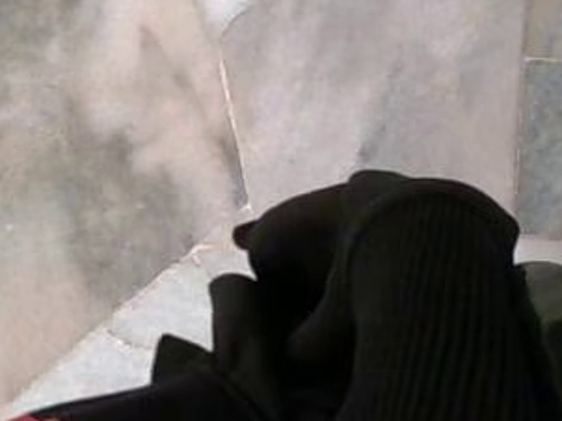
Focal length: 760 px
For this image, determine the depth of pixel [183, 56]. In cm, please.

Roughly 68.6 centimetres from the viewpoint.

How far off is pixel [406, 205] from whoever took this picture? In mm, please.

Maybe 81 millimetres.

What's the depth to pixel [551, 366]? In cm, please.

About 6.7 centimetres.

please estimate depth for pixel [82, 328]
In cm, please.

64.4 centimetres or so.

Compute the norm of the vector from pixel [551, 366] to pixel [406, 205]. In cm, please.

About 2.3 centimetres.

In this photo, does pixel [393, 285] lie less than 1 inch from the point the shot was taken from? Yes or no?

no

